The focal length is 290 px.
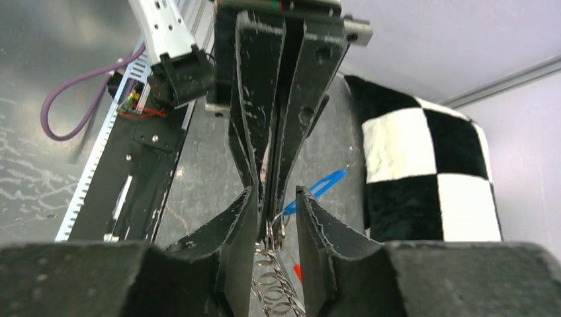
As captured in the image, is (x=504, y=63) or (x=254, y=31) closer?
(x=254, y=31)

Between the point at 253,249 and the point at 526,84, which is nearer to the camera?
the point at 253,249

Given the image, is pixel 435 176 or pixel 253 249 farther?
pixel 435 176

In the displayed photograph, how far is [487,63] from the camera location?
2.337ft

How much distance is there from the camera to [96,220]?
1.427 ft

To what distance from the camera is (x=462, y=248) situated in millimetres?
33

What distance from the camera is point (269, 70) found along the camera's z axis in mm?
135

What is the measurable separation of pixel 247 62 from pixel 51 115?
0.46 m

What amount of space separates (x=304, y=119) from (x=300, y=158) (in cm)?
48.0

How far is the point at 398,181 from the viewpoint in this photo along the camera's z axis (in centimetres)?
60.3

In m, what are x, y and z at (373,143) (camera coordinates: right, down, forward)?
(0.215, -0.036, 0.651)

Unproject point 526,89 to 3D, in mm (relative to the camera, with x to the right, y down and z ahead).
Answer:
(623, -176, 712)

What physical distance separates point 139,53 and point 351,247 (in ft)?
1.85

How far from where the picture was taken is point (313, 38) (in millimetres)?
126

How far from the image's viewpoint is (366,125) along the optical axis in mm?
670

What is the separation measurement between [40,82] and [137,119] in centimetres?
14.6

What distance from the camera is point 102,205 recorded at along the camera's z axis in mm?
442
